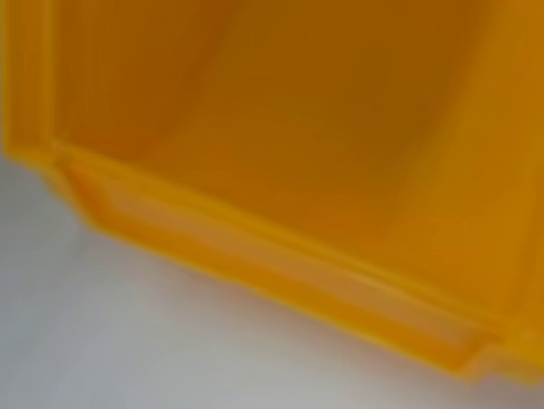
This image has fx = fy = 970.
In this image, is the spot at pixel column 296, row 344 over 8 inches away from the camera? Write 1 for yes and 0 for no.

1

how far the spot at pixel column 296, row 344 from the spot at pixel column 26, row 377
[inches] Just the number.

3.0

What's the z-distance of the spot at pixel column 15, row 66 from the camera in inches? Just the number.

8.6

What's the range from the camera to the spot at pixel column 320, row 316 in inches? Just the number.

9.6

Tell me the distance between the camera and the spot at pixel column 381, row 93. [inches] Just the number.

12.1

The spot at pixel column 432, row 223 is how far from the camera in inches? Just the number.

11.3

